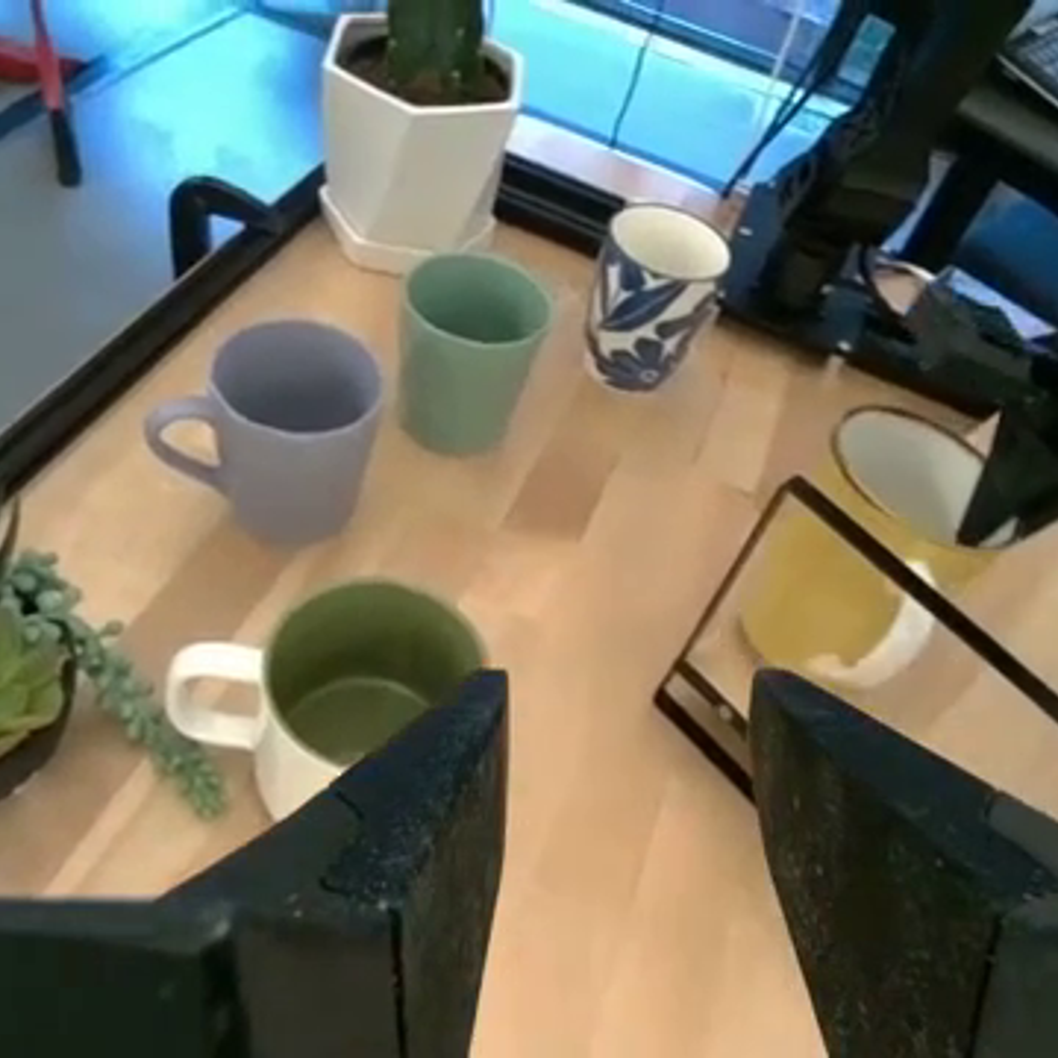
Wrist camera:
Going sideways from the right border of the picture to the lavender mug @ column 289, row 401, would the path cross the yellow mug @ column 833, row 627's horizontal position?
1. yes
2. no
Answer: 1. yes
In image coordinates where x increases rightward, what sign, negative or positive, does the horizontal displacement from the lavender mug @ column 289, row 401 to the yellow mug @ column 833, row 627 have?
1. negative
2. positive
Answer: 2. positive
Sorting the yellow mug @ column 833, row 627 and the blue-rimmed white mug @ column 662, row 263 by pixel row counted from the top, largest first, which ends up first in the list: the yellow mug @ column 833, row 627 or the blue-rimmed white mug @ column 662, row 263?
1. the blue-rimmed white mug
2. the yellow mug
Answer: 2. the yellow mug
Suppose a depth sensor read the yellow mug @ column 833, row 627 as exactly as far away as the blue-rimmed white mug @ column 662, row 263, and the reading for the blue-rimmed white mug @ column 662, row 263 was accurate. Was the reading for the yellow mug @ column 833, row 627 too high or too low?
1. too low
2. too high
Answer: 2. too high
